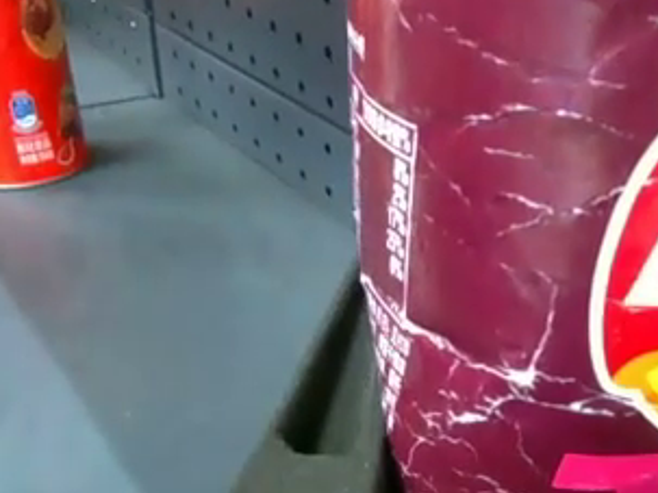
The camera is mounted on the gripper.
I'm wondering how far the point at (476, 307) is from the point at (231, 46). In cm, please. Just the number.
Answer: 41.0
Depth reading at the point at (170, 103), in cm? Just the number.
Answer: 51.7
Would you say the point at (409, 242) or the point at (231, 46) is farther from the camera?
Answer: point at (231, 46)
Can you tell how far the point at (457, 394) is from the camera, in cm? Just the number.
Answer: 6.6
